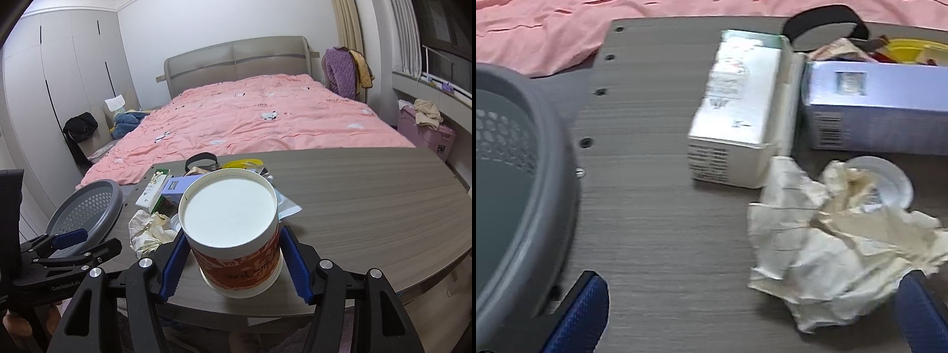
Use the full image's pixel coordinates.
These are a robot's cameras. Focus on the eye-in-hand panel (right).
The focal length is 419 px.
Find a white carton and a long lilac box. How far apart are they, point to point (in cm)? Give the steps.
White carton: pixel (734, 115), depth ≈ 20.9 cm
Long lilac box: pixel (934, 115), depth ≈ 19.5 cm
Gap in the image plane ≈ 10.1 cm
Depth gap = 20.9 − 19.5 = 1.4 cm
Total distance = √(gap in the image plane² + depth gap²) = √(10.1² + 1.4²) = 10.2 cm
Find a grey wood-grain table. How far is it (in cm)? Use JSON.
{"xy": [683, 325], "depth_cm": 17.0}
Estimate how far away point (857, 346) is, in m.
0.17
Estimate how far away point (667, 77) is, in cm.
27.9
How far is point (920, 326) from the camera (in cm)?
9.6
